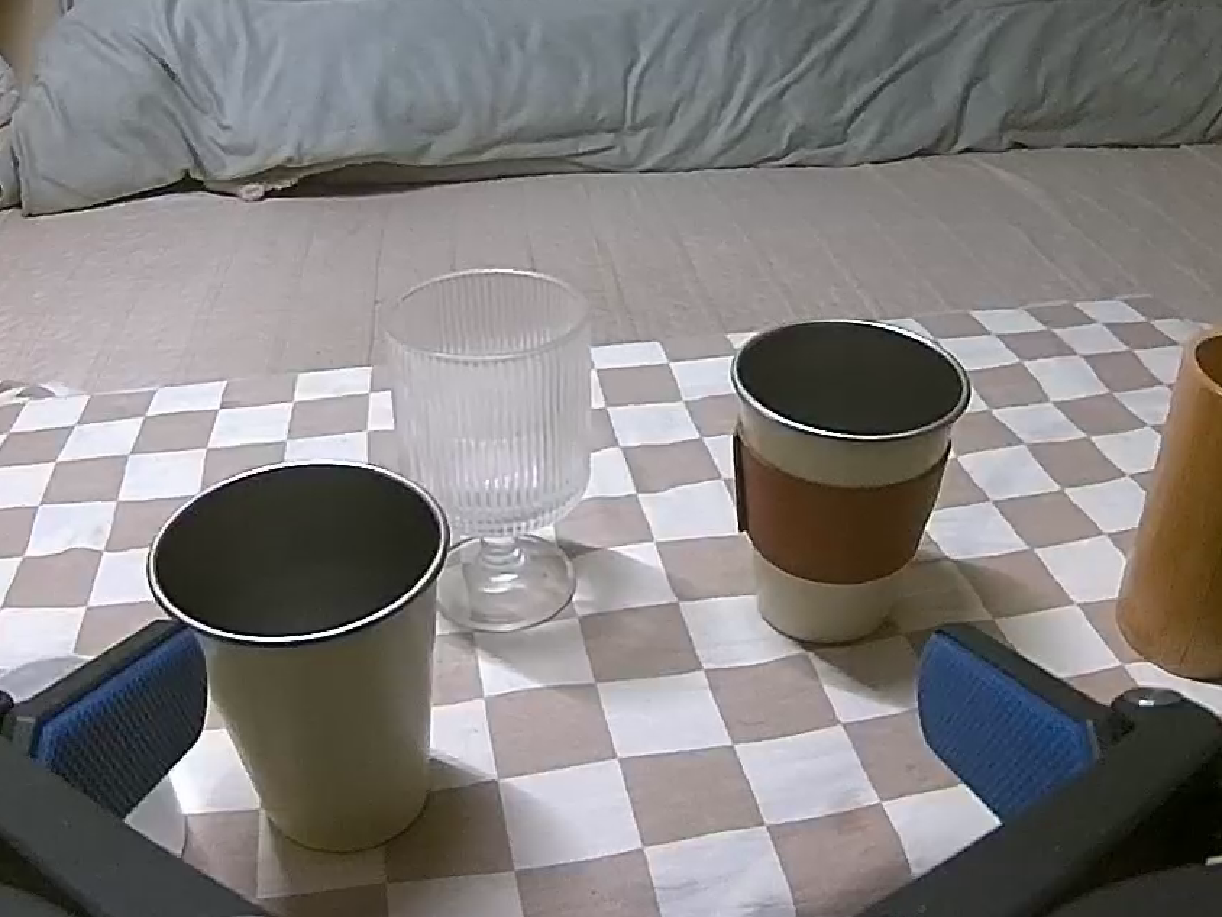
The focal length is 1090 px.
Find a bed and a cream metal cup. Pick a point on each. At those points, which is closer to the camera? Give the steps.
Bed: pixel (856, 236), depth ~ 96.0 cm
Cream metal cup: pixel (313, 649), depth ~ 25.8 cm
Comparison: 25.8 < 96.0
Answer: cream metal cup
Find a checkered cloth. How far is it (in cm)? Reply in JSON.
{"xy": [639, 758], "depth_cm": 34.9}
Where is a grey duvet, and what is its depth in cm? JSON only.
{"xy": [711, 34], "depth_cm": 112.9}
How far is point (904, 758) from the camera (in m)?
0.341
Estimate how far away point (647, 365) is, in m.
0.586
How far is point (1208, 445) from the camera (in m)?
0.329
